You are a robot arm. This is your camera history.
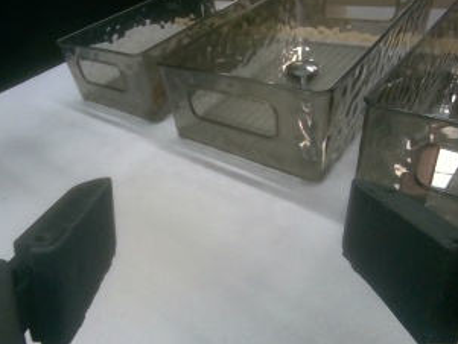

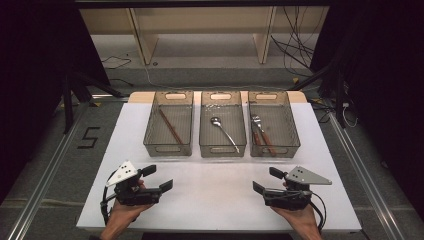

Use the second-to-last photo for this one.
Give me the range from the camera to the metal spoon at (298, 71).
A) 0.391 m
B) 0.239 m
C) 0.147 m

A) 0.391 m

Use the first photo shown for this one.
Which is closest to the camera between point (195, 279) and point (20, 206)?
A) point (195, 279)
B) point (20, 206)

A) point (195, 279)

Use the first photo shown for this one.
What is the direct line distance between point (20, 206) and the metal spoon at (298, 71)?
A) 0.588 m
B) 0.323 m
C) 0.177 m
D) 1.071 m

B) 0.323 m

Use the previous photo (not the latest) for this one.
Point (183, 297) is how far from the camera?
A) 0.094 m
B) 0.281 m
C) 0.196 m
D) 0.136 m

C) 0.196 m

